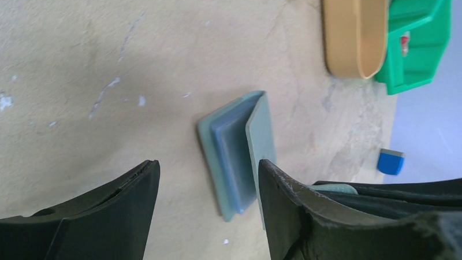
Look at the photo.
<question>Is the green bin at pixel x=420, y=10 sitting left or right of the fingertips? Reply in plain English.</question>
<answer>The side of the gripper that the green bin is on is the right.</answer>
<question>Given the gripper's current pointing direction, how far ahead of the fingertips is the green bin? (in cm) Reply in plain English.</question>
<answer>The forward distance from the fingertips along the approach axis to the green bin is 31.1 cm.</answer>
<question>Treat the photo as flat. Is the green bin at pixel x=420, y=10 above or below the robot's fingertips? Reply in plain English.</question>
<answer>The green bin at pixel x=420, y=10 appears above the robot's fingertips in the photo.</answer>
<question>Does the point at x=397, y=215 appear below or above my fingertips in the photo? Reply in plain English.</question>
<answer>The point at x=397, y=215 appears below the fingertips in the photo.</answer>
